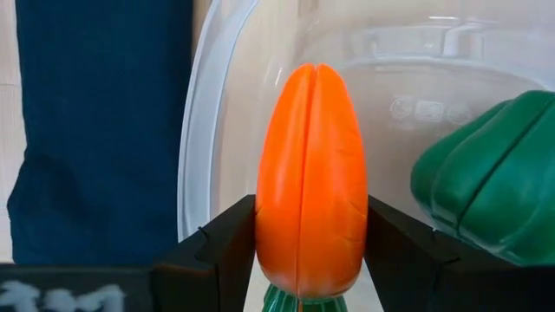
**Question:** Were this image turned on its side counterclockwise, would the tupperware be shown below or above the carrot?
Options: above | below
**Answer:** above

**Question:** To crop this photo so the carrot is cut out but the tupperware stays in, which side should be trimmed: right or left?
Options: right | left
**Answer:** left

